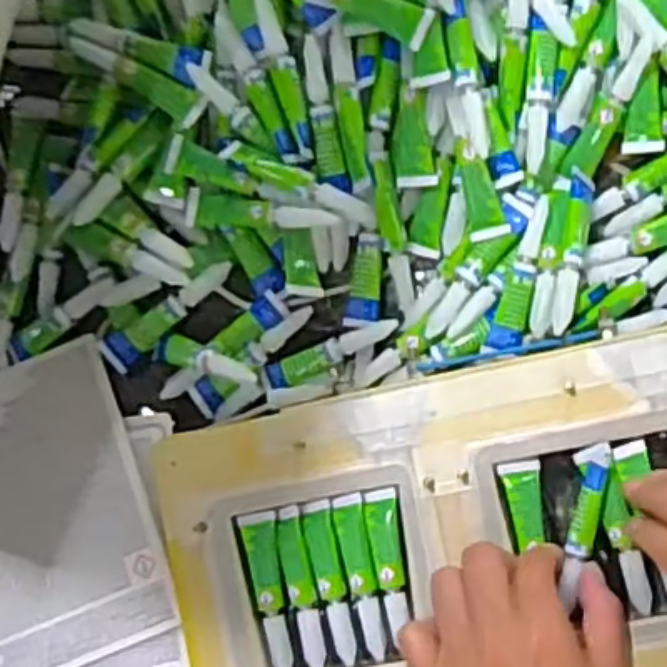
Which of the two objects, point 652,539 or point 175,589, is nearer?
point 652,539

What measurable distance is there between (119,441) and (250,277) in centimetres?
11.3

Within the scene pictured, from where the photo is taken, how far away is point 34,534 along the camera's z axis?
53.1 centimetres

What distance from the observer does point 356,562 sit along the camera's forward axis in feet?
1.54

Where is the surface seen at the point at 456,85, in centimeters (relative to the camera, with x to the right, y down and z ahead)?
(6.1, -11.9, 48.7)

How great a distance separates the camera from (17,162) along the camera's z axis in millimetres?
576

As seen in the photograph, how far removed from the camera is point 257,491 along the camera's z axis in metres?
0.48

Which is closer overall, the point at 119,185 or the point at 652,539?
the point at 652,539

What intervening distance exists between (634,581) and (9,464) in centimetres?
34.0

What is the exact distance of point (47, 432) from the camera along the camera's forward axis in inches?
21.57

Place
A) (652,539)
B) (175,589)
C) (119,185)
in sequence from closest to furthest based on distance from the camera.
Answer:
(652,539), (175,589), (119,185)

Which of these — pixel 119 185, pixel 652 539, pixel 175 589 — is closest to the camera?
pixel 652 539

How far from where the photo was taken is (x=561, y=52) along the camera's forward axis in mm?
486

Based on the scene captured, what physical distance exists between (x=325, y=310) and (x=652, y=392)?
0.18m

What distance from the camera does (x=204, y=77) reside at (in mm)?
530

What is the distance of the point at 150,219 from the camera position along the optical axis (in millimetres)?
545

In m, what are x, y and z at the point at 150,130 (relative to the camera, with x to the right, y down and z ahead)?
(-0.093, -0.103, 0.544)

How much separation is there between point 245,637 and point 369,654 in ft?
0.21

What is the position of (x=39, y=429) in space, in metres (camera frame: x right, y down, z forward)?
(-0.158, 0.055, 0.551)

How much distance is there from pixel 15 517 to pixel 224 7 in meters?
0.29

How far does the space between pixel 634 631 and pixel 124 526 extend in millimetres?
269

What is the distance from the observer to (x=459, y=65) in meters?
0.49
